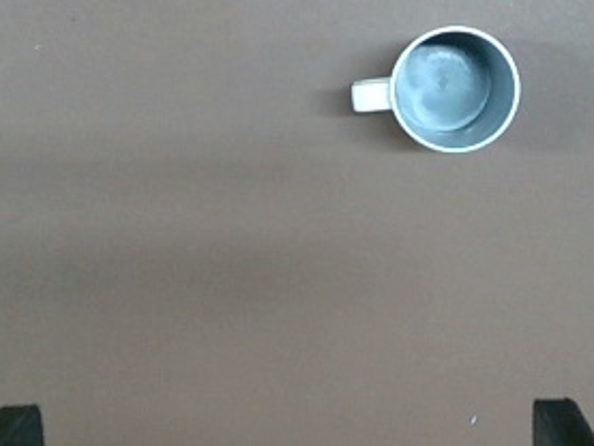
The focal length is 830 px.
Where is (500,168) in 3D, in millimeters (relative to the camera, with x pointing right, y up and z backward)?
(157, 42, -633)

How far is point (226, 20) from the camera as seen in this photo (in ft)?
2.059

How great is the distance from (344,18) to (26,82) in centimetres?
25.3

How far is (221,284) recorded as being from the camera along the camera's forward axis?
2.210 ft

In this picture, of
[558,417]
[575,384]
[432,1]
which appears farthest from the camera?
[575,384]

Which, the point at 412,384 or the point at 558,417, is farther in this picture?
the point at 412,384

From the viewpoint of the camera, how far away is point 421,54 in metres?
0.610

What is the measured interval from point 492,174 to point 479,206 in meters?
0.027

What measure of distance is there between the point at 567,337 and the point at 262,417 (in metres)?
0.251

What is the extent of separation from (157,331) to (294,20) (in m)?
0.271

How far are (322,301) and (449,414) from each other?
136 mm

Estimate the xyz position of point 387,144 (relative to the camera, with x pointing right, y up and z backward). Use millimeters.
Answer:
(70, 61, -637)

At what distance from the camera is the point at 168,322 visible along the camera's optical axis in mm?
685

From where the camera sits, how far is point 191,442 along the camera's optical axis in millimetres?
706

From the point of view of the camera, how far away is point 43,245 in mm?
681

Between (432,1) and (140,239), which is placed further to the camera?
(140,239)

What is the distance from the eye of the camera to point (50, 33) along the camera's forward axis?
2.109 ft

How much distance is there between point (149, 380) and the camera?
0.697 metres

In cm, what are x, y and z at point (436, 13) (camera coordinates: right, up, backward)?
(10.6, 15.8, -61.2)

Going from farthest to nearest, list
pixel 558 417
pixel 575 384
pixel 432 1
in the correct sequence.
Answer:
pixel 575 384, pixel 432 1, pixel 558 417

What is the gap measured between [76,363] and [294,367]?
0.581ft

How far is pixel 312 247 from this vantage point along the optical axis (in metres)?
0.661

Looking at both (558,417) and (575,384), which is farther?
(575,384)
